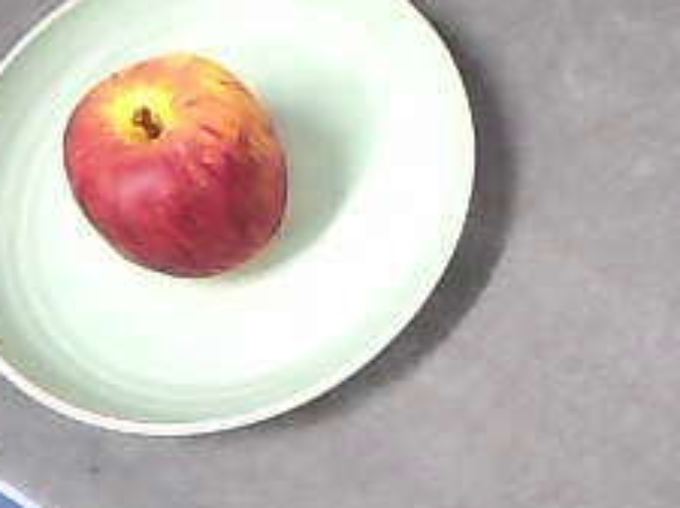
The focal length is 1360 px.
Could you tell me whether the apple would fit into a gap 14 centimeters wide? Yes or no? yes
